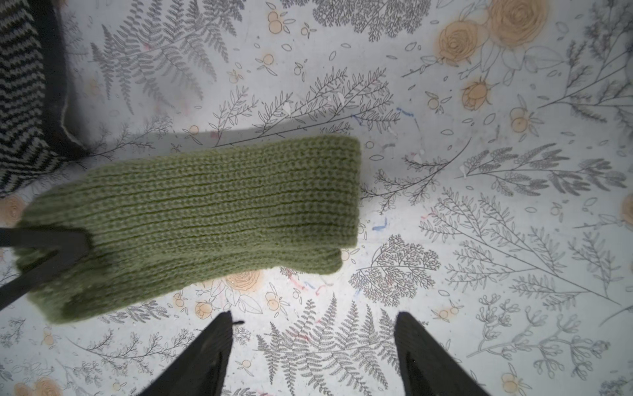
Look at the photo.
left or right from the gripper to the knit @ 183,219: Left
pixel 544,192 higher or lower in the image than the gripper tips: Higher
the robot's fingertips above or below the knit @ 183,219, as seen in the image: Below
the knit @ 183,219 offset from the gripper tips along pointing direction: 8.1 centimeters
